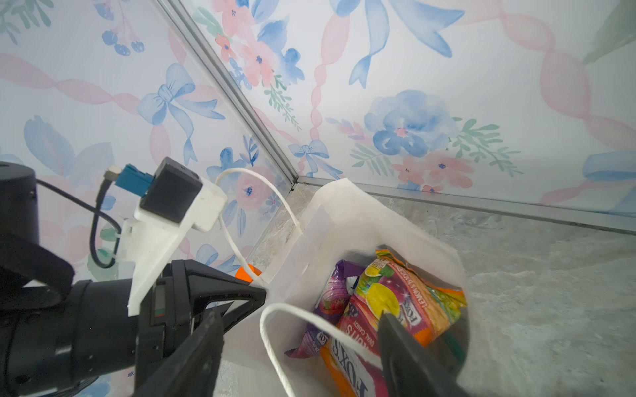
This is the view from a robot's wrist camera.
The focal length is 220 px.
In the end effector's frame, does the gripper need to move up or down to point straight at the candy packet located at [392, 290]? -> down
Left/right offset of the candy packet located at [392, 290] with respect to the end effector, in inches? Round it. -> 4 in to the right
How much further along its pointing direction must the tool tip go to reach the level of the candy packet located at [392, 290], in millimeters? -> 106 mm
